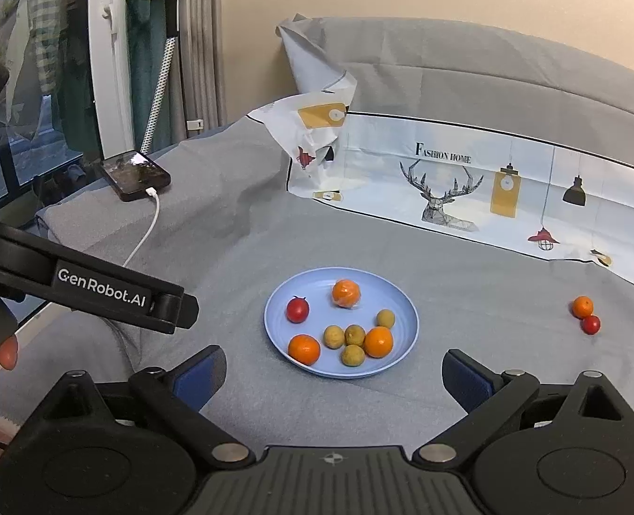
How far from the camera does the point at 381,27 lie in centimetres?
67.4

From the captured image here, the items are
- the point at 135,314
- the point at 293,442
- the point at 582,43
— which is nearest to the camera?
the point at 135,314

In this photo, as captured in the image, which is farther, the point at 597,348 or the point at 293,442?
the point at 597,348

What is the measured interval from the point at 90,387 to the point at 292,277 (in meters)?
0.41

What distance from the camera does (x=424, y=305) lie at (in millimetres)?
482

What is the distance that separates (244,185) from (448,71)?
19.49 inches

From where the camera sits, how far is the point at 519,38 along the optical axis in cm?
55.3

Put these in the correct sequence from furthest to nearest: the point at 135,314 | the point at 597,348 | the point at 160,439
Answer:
the point at 597,348 > the point at 135,314 > the point at 160,439

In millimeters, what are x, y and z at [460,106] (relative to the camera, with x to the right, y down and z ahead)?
(301, -326, 661)

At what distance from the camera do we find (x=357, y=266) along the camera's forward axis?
22.07 inches

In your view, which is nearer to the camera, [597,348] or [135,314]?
[135,314]

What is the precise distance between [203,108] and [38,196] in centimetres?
161.7

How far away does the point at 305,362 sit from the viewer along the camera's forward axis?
377 mm

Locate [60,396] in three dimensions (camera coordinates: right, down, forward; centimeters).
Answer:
(-6.8, 3.5, 6.8)

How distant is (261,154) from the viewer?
24.48 inches

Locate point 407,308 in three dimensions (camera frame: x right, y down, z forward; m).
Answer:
(0.118, 0.067, 0.448)

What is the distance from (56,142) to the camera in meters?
1.79

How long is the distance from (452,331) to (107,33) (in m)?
1.26

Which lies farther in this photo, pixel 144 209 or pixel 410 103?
pixel 410 103

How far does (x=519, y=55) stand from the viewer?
563mm

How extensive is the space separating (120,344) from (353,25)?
0.80 metres

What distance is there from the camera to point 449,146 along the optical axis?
0.70 meters

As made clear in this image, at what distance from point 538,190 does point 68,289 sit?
0.79m
